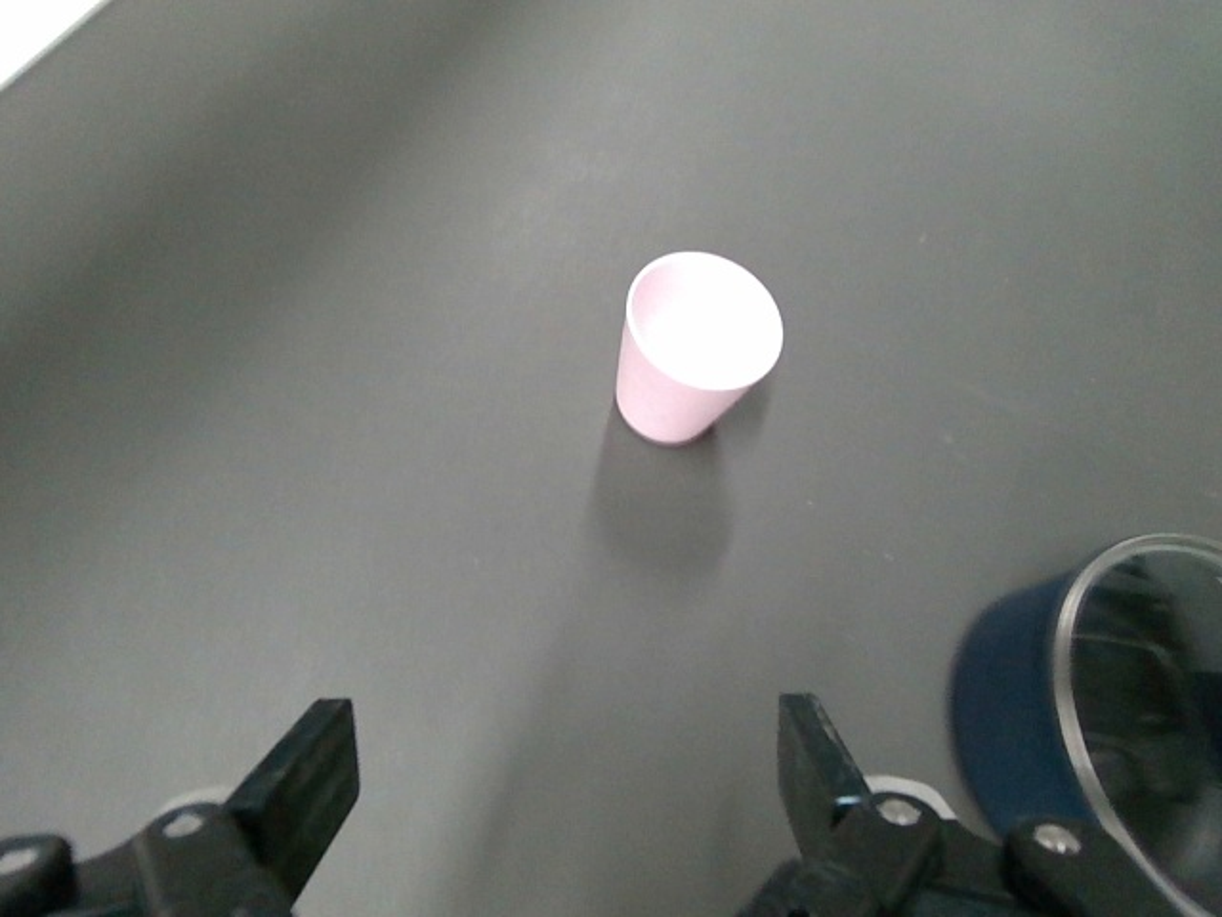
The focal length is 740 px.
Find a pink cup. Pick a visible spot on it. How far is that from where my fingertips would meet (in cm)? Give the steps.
Where the fingertips would meet: at (570, 746), depth ≈ 16.4 cm
Pink cup: at (701, 325), depth ≈ 38.0 cm
Ahead = object depth − fingertip depth = 38.0 − 16.4 = 21.6 cm
Right of the fingertips ≈ 5.4 cm
Down from the fingertips ≈ -13.4 cm
Total distance = √(ahead² + right² + down²) = √(21.6² + 5.4² + (-13.4)²) = 26.0 cm
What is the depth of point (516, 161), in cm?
46.9
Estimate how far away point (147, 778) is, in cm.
29.7
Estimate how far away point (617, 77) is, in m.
0.519
